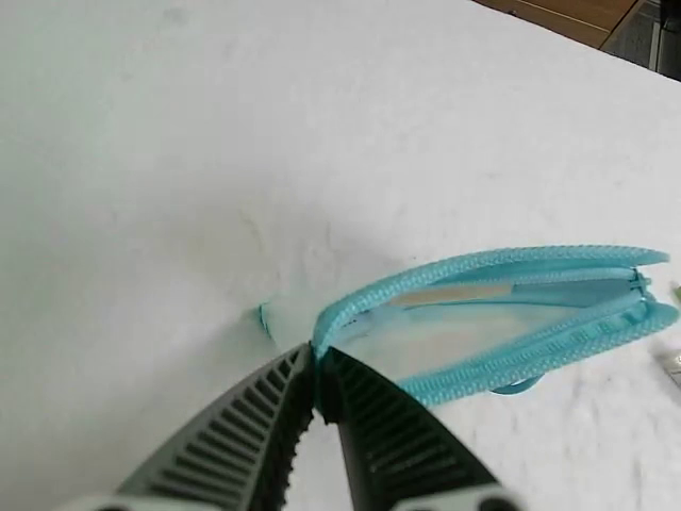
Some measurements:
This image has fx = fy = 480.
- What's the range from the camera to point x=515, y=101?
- Approximately 0.431m.
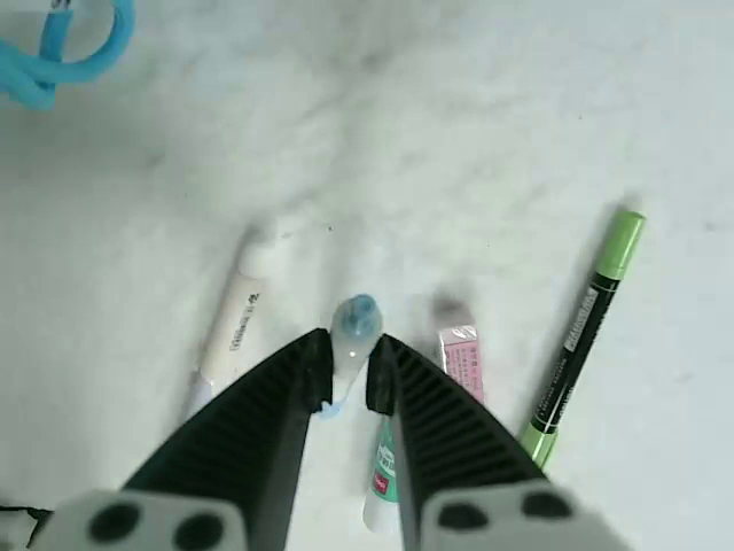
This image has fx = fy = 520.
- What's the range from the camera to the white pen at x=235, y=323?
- Approximately 0.208m.
